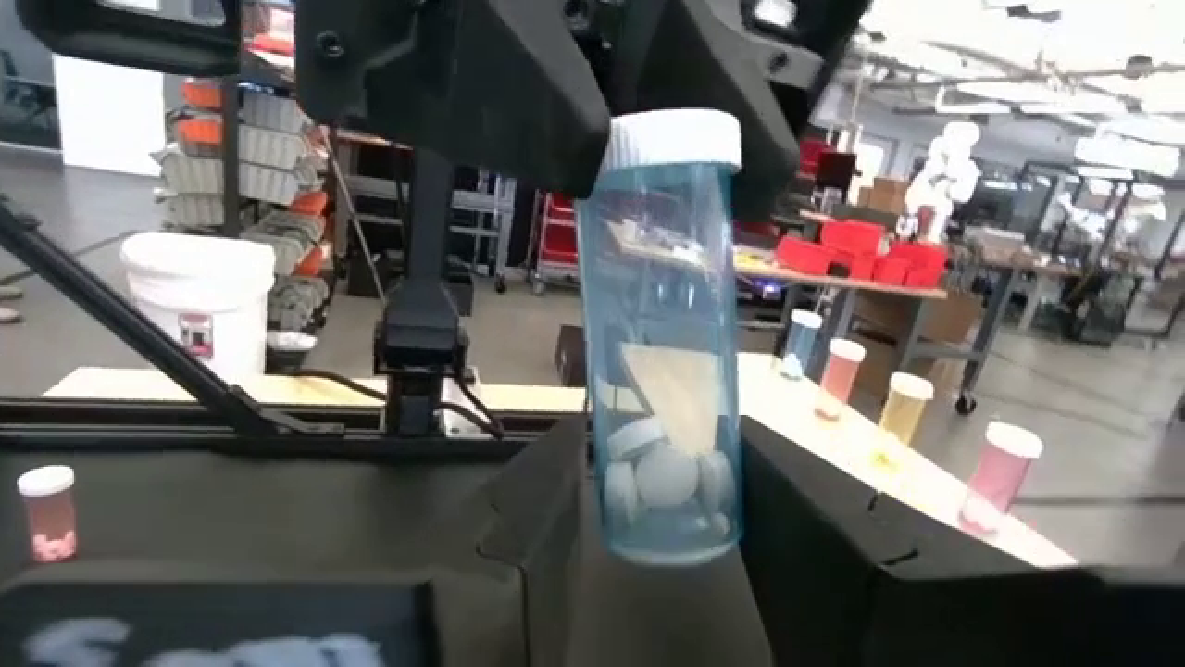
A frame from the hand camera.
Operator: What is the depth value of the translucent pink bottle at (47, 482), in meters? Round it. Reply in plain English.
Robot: Looking through the camera, the translucent pink bottle at (47, 482) is about 0.39 m away.
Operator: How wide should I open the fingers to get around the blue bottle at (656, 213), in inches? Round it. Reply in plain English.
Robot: A grasp on the blue bottle at (656, 213) requires a jaw opening of about 1 in.
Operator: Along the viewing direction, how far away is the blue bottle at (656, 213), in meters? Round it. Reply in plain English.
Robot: The estimated depth of the blue bottle at (656, 213) from the camera is 0.08 m.
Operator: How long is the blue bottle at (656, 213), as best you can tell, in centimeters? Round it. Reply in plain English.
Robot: The estimated length of the blue bottle at (656, 213) is 6 cm.
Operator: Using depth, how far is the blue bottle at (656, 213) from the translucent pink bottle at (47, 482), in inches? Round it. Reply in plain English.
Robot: The distance separating the blue bottle at (656, 213) and the translucent pink bottle at (47, 482) is roughly 19 in.
